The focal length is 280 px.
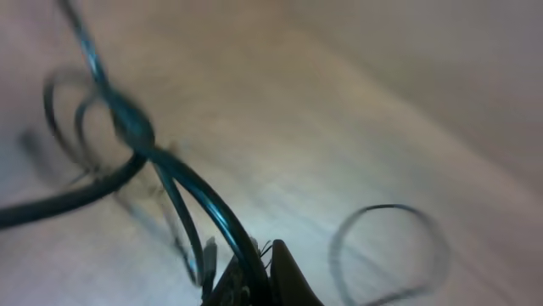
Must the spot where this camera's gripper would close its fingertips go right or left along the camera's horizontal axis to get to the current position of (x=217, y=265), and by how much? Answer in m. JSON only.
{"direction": "left", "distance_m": 0.070}

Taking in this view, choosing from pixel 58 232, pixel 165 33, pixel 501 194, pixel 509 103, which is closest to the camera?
pixel 509 103

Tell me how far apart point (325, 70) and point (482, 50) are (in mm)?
229

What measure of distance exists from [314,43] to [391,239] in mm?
366

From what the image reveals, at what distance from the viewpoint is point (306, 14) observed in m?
0.51

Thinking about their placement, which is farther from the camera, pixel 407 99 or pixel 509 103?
pixel 407 99

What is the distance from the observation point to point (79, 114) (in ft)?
1.51

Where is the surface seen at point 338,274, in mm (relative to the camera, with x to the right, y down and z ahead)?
(96, 167, 374)

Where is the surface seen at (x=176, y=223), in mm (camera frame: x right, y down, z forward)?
(-134, 104, 396)

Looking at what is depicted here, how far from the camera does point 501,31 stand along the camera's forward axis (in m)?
0.32

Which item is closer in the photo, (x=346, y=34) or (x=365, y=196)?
(x=365, y=196)

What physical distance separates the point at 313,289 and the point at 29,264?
38.9cm

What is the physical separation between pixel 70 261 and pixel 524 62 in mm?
632

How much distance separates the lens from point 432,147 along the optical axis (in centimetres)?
44.6

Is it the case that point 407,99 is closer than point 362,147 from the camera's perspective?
No

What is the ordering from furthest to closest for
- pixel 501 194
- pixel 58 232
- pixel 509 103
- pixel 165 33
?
1. pixel 165 33
2. pixel 501 194
3. pixel 58 232
4. pixel 509 103

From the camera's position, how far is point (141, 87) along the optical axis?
48.1 cm

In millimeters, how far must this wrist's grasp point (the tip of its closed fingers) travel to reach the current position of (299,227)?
314

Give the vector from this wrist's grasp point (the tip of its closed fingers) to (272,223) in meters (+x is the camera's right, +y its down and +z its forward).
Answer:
(0.006, 0.068, 0.304)

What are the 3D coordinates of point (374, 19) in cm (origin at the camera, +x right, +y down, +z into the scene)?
(16.3, -20.3, 42.1)

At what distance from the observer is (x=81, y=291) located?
0.36 m

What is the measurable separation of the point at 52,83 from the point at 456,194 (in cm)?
69.9

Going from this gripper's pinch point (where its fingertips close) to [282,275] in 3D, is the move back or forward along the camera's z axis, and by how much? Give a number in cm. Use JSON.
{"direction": "back", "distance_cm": 2.8}

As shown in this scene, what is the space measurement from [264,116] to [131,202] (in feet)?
0.80

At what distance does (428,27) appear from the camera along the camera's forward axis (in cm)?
37.2

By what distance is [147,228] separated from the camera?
39.3cm

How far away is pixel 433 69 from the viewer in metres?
0.41
